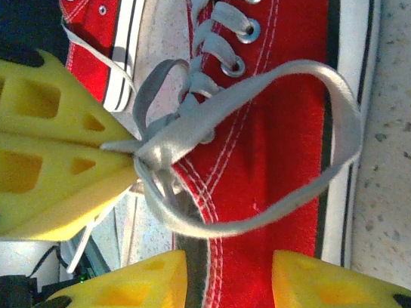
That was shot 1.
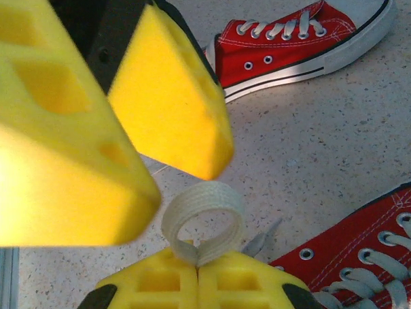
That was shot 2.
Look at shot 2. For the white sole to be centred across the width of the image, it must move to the left.
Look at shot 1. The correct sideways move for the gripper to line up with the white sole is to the left.
